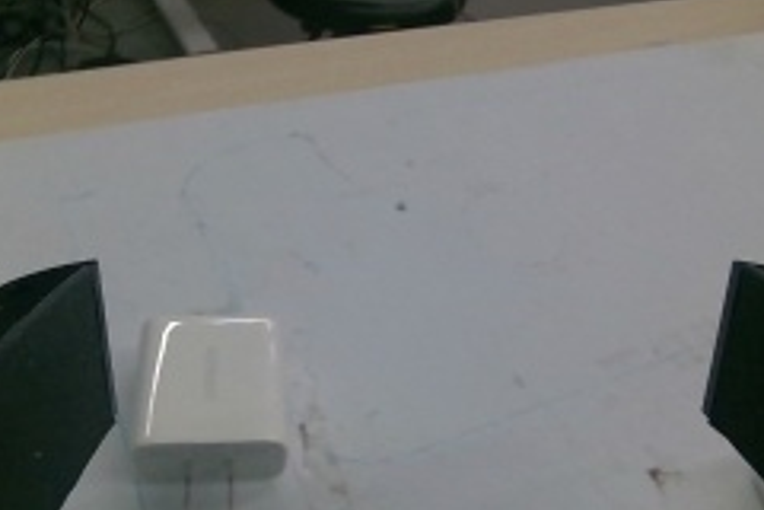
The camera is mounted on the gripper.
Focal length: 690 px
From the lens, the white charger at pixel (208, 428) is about 20.6 cm away.
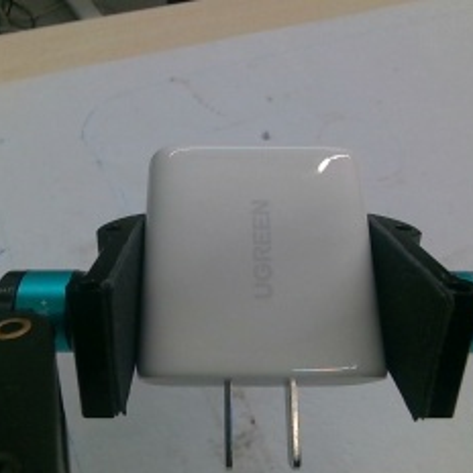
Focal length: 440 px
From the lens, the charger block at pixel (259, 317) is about 8.9 cm away.
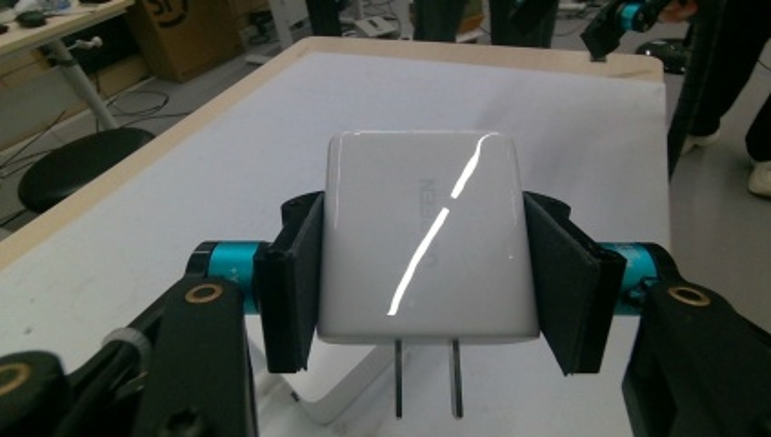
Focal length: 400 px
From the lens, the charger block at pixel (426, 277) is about 8.9 cm away.
